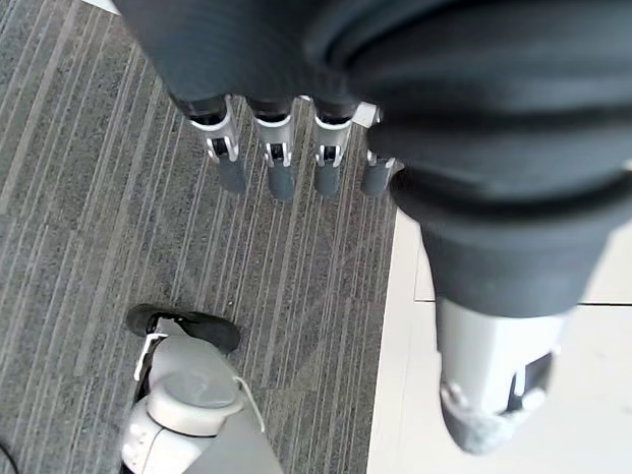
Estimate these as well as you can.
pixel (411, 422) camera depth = 56.4 cm
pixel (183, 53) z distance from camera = 6.7 cm
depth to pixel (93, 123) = 56.6 cm
